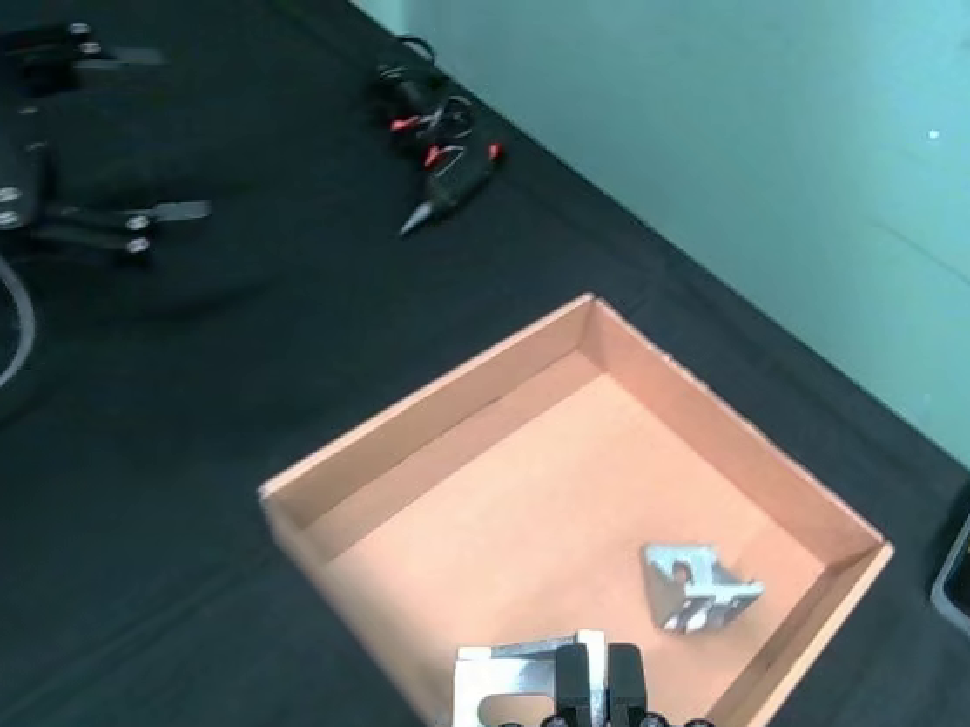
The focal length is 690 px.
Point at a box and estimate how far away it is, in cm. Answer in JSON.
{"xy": [486, 513], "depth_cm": 33.1}
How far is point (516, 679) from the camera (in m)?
0.167
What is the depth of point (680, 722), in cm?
28.8
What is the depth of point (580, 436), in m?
0.369
